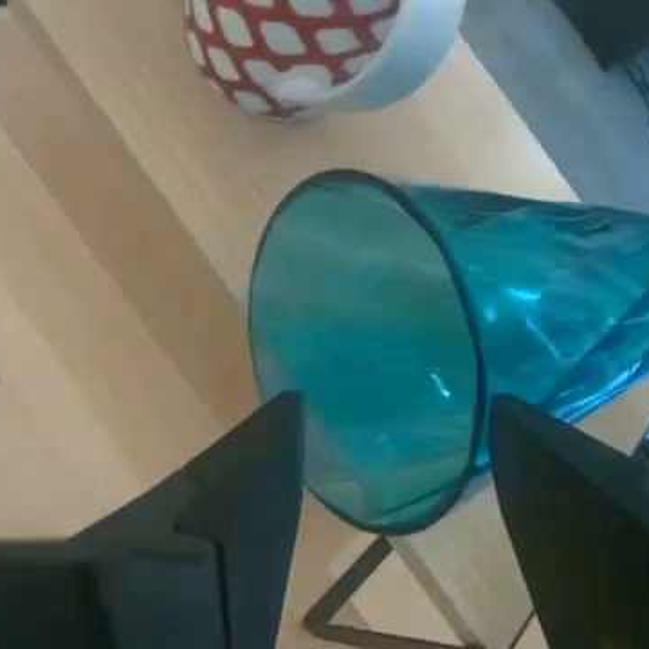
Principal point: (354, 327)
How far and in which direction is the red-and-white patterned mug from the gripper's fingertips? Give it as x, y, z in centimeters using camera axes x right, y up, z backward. -2.6, 10.3, -7.7
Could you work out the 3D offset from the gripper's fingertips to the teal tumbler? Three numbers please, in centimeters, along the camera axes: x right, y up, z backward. 3.7, 2.8, -2.7
